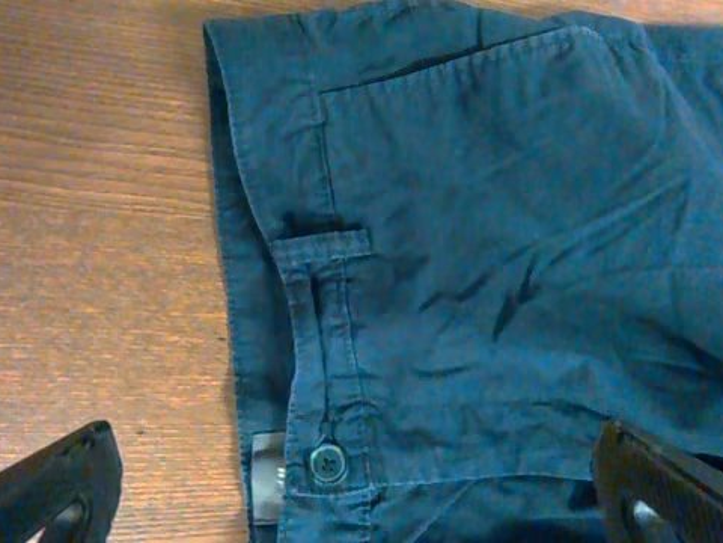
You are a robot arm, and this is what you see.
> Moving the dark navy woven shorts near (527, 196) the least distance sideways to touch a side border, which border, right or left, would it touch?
Right
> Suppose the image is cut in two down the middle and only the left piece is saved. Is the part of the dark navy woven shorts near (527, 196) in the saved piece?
No
